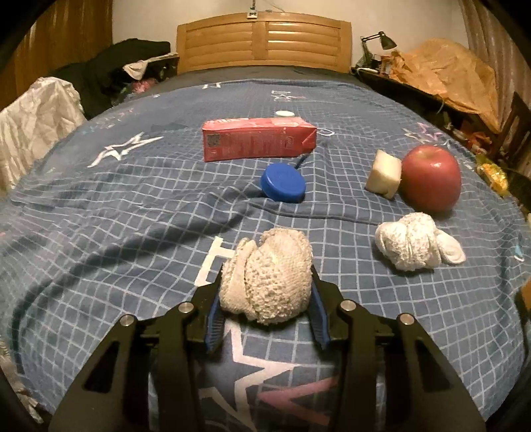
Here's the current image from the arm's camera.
> If the blue cap at (284,183) shifted slightly left in the frame, would the horizontal distance between the blue cap at (284,183) and the apple shrink?
no
> To shift a zoomed-in viewing window from the blue cap at (284,183) over to the apple, would the window move right or left?
right
> If the white crumpled cloth at (411,246) were nudged away from the picture's centre line, which way would it travel, left or right?
right
